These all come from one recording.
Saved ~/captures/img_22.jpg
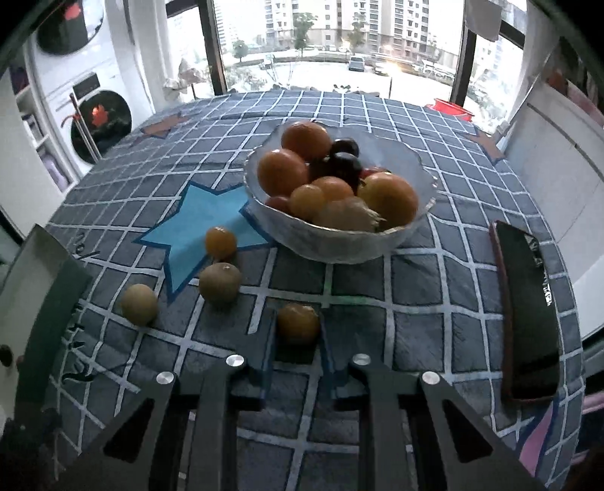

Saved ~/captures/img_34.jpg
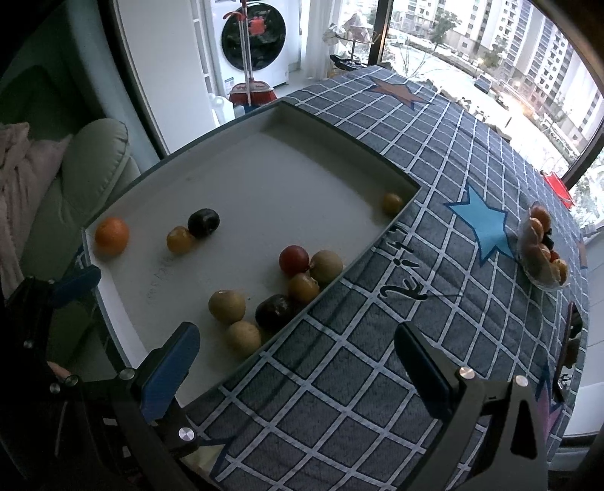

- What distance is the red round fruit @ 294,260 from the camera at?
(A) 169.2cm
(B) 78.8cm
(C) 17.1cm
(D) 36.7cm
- (C) 17.1cm
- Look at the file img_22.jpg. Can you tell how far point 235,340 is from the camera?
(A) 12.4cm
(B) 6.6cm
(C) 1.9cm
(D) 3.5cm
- (A) 12.4cm
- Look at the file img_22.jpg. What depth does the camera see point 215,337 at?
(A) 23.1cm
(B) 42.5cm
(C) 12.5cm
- (C) 12.5cm
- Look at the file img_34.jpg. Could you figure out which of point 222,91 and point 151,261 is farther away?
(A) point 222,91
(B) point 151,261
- (A) point 222,91
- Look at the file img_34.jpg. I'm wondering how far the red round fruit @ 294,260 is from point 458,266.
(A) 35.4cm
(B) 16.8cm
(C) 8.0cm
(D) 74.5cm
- (B) 16.8cm
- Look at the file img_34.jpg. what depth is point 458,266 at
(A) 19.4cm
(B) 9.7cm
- (A) 19.4cm
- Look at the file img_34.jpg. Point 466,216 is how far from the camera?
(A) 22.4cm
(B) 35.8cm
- (A) 22.4cm
